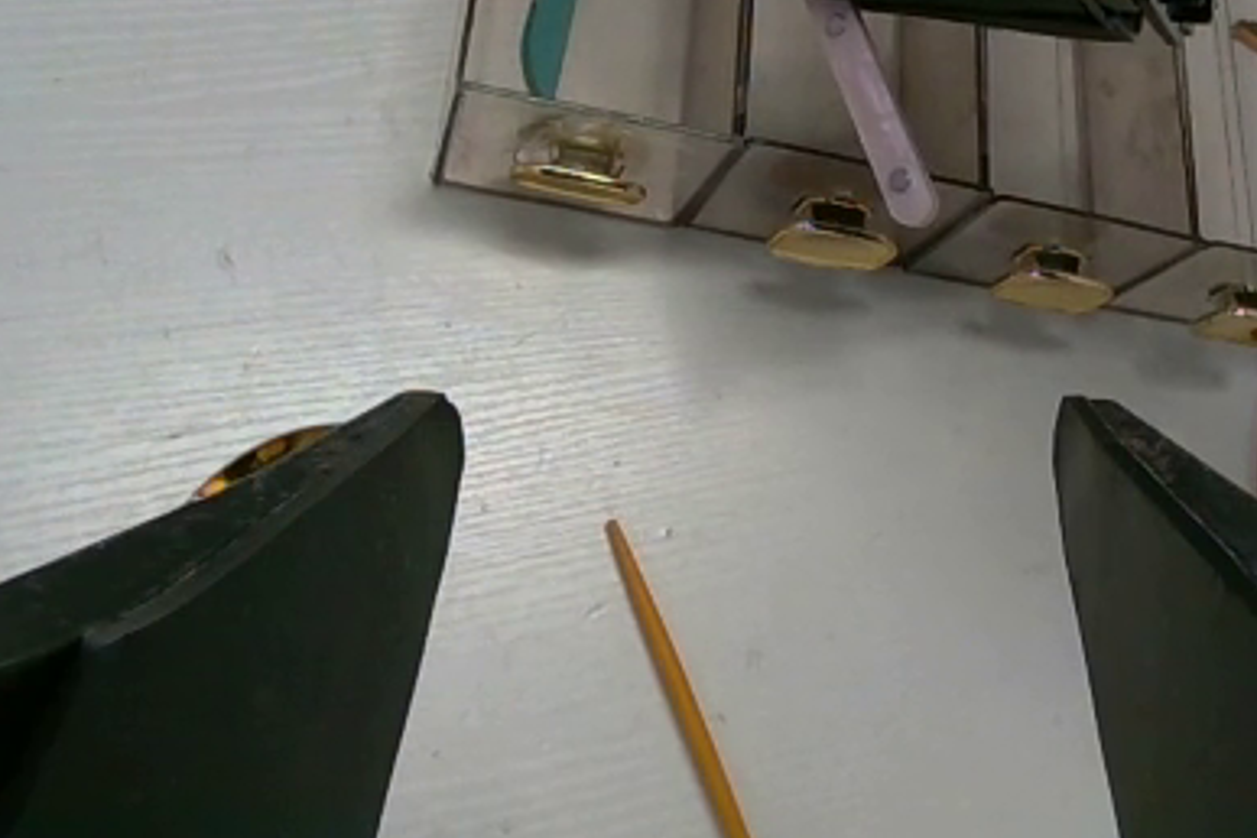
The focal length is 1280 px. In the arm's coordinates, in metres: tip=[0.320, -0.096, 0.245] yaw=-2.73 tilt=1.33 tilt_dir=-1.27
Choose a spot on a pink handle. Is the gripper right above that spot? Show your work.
Pink handle: at (855, 60)
Spot straight below the gripper: (453, 663)
Error right in the picture ~ 0.071 m
Error up in the picture ~ 0.143 m
Picture right, in the arm's axes = (cos(yaw), sin(yaw)) = (cos(-2.73), sin(-2.73)) = (-0.916, -0.400)
Picture up, in the arm's axes = (-sin(yaw), cos(yaw)) = (0.400, -0.916)
Move = error right * picture right + error up * picture up = 0.071 * (-0.916, -0.400) + 0.143 * (0.400, -0.916) = (-0.008, -0.159) m
Target = tip + move = (0.320, -0.096) + (-0.008, -0.159) = (0.312, -0.255) m
Distance to move = sqrt((-0.008)**2 + (-0.159)**2) = 0.159 m
Lined up (within 0.02 m)? 0.159 >= 0.02, so no
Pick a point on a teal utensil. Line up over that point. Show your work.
Teal utensil: at (544, 43)
Spot straight below the gripper: (453, 663)
Error right in the picture ~ 0.006 m
Error up in the picture ~ 0.193 m
Picture right, in the arm's axes = (cos(yaw), sin(yaw)) = (cos(-2.73), sin(-2.73)) = (-0.916, -0.400)
Picture up, in the arm's axes = (-sin(yaw), cos(yaw)) = (0.400, -0.916)
Move = error right * picture right + error up * picture up = 0.006 * (-0.916, -0.400) + 0.193 * (0.400, -0.916) = (0.072, -0.179) m
Target = tip + move = (0.320, -0.096) + (0.072, -0.179) = (0.392, -0.275) m
Distance to move = sqrt(0.072**2 + (-0.179)**2) = 0.193 m
Lined up to begin with (within 0.02 m)? 0.193 >= 0.02, so no
